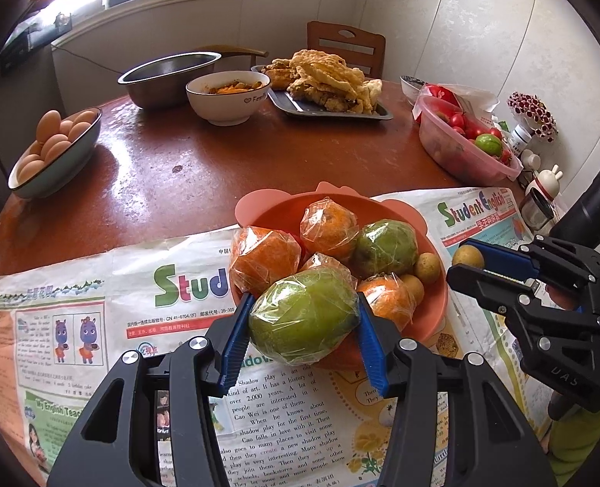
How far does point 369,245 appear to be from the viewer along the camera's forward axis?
15.5 cm

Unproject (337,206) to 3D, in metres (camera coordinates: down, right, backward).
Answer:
(-0.027, 0.027, -0.169)

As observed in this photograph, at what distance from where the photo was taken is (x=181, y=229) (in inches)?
7.23

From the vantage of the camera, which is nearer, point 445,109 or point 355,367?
point 355,367

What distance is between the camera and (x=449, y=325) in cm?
16.5

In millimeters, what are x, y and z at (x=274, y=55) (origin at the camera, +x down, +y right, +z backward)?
(-913, -126, -887)

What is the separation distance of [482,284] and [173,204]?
0.797 feet

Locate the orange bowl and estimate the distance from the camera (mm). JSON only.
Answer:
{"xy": [271, 215], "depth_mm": 172}

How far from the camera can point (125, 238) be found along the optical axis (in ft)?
0.55

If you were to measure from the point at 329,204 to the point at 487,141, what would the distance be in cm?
29.5

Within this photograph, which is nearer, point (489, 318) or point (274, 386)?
point (274, 386)

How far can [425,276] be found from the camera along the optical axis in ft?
0.52

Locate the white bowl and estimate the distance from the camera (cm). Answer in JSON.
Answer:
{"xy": [229, 98], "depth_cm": 22.9}

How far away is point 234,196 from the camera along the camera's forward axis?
0.694 ft

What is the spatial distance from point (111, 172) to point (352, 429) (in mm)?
344

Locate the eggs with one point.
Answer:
(55, 138)

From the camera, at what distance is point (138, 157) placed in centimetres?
23.1

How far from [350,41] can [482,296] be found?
1182 mm

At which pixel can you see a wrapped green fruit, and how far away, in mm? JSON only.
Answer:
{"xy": [304, 318], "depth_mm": 91}

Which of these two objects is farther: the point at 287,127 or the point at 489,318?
the point at 287,127

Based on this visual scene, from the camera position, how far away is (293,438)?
108mm
